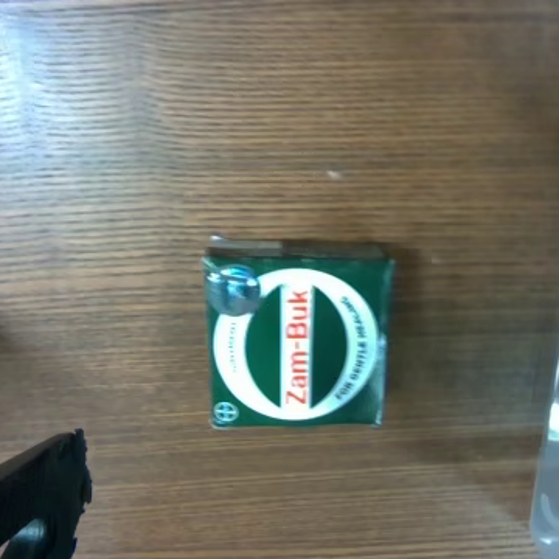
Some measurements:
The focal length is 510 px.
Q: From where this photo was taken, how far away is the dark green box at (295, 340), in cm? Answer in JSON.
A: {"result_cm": 17.2}
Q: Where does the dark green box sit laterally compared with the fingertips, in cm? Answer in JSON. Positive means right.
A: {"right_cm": -1.2}
